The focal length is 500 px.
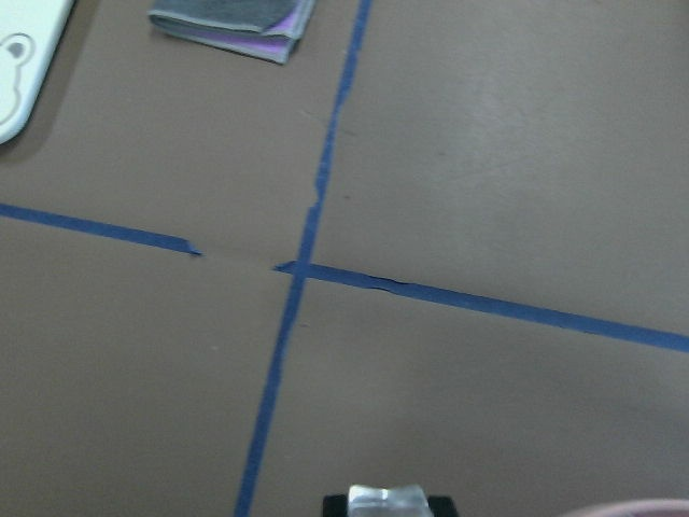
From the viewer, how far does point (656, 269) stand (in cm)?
32.2

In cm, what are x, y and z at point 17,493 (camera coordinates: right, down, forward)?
(-21.7, 15.7, 32.8)

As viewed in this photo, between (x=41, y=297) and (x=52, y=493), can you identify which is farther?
(x=41, y=297)

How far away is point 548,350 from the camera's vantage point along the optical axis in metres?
0.316

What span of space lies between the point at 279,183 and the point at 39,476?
25.5 cm

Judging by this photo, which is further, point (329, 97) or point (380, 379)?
point (329, 97)

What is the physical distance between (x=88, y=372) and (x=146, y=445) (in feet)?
0.219

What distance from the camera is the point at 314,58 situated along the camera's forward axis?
390 millimetres

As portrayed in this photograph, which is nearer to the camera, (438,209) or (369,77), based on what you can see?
(438,209)

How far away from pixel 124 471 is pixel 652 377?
0.341m

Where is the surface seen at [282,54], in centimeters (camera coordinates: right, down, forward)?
(-5.0, -15.9, 39.1)

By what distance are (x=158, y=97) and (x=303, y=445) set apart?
0.938 feet

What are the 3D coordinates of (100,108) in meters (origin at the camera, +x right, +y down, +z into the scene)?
(-0.197, -0.119, 0.399)

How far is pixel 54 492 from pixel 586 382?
1.147ft

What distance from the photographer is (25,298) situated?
36.3cm

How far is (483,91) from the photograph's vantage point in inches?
14.46

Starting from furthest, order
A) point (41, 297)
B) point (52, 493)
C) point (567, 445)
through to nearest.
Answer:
1. point (41, 297)
2. point (52, 493)
3. point (567, 445)

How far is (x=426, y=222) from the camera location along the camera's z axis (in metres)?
0.346

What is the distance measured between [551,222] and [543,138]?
0.063 metres

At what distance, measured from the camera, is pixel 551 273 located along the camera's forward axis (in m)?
0.328

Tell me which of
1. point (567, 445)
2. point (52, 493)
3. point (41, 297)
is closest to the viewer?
point (567, 445)

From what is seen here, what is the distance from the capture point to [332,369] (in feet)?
1.074

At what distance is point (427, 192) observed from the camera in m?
0.352
